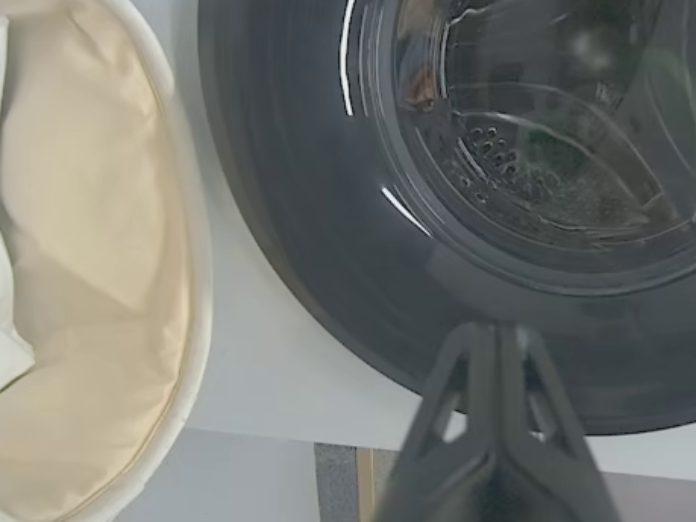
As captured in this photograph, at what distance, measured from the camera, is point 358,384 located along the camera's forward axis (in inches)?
22.67

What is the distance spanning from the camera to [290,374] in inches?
23.23

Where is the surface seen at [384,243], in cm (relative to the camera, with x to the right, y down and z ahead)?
(2.5, -1.1, 51.0)

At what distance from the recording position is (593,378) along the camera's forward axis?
0.483 metres

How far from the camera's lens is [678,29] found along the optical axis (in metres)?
0.443

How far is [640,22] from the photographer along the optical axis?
1.476 feet

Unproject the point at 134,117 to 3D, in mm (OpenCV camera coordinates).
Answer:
(-118, -81, 456)

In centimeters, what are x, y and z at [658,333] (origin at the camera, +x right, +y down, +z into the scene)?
(20.7, 5.0, 47.0)

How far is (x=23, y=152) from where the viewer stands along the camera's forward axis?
0.473 meters

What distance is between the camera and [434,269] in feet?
1.676

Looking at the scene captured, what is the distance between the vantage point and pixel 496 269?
0.505 m

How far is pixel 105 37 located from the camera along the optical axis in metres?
0.431
